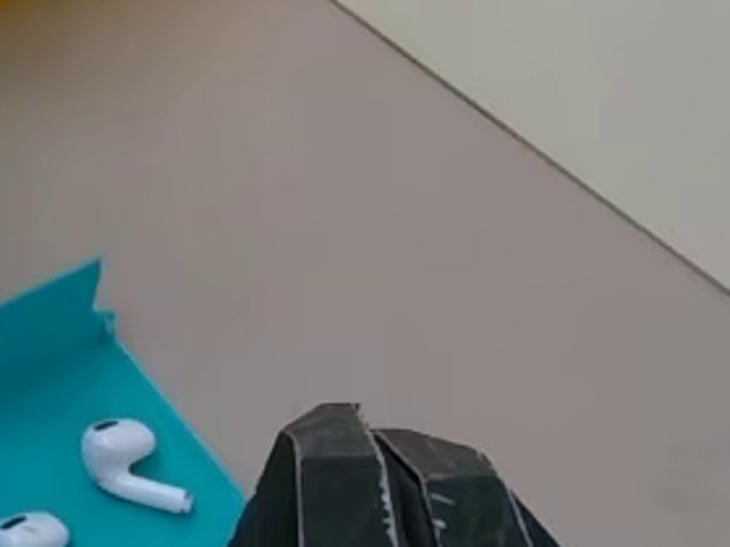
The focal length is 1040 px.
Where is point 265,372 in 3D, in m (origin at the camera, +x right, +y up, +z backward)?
(-0.027, -0.027, -0.275)

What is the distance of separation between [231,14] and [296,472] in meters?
0.317

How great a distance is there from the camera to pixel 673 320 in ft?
1.042

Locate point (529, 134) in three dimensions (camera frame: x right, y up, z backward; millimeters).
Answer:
(55, 46, -361)

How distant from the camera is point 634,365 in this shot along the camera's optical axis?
0.303 m

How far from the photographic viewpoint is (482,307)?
307 millimetres

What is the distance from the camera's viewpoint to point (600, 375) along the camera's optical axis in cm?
29.8

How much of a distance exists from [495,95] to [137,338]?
163mm

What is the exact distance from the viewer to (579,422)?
28.6 cm

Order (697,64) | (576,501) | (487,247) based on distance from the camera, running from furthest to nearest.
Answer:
1. (697,64)
2. (487,247)
3. (576,501)

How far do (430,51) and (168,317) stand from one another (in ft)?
0.507

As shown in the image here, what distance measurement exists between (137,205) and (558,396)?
134 mm

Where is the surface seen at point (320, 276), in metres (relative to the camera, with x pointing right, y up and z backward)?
(-0.013, -0.001, -0.302)

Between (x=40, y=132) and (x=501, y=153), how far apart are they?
149 mm

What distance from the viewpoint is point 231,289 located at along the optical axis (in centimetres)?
29.2

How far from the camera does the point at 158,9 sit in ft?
1.203

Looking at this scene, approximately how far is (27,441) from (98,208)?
0.273 feet

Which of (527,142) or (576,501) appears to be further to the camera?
(527,142)

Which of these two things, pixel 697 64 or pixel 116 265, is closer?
pixel 116 265

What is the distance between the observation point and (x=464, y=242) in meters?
0.323

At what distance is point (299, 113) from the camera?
346mm

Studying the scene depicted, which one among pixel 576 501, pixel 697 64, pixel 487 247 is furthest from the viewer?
pixel 697 64

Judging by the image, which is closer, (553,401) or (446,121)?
(553,401)
